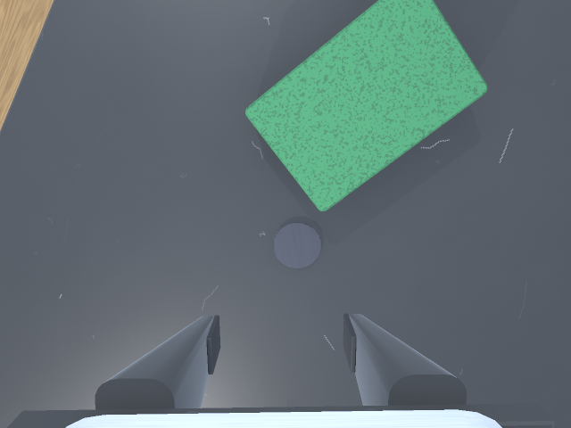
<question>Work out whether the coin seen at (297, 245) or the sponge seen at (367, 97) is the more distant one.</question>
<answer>the coin</answer>
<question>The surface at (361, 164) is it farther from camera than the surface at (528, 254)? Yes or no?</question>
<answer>no</answer>
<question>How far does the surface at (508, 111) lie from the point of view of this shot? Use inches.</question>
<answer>7.7 inches</answer>
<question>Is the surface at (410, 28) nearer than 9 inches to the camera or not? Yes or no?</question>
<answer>yes</answer>
